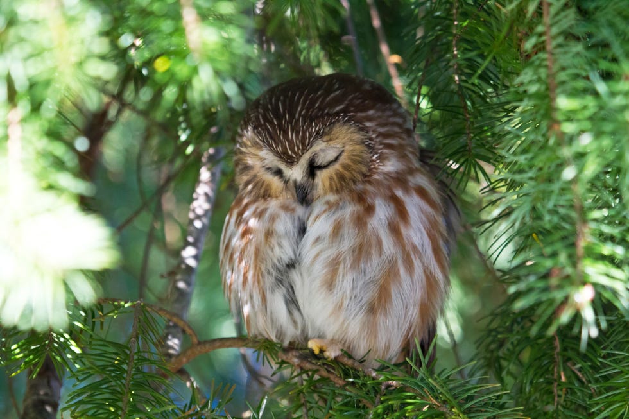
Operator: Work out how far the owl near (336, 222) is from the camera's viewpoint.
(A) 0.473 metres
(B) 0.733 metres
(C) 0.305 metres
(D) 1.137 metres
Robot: (A) 0.473 metres
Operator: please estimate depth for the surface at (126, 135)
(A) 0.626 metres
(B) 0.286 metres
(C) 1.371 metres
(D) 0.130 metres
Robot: (A) 0.626 metres
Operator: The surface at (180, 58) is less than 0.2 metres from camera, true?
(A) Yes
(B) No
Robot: (B) No
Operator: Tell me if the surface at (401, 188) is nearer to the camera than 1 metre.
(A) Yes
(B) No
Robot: (A) Yes
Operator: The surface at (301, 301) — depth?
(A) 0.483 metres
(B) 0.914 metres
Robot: (A) 0.483 metres
